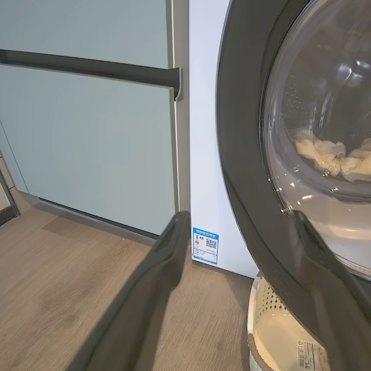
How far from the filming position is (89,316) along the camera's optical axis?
640 millimetres

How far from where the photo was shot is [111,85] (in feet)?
1.670

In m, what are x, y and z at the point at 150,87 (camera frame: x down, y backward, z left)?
(-0.175, -0.470, 0.061)

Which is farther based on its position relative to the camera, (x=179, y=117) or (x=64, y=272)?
(x=64, y=272)

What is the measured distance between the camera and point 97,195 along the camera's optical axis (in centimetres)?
72.2

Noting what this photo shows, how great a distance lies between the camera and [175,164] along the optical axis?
546 mm

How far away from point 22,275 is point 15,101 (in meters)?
0.444

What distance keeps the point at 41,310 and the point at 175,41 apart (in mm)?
662

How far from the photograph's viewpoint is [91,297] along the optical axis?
681mm

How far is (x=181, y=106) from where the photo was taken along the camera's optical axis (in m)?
0.479

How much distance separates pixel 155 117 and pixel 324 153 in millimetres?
333

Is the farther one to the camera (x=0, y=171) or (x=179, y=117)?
(x=0, y=171)

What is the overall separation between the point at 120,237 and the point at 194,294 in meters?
0.317

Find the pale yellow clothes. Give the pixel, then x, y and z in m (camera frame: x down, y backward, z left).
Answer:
[349,159], at (-0.049, -0.443, -0.316)

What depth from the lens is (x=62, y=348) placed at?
1.930ft

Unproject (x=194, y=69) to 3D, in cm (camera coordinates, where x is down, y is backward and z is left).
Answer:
(-19.2, -42.3, -1.4)

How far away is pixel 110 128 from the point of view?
0.570m
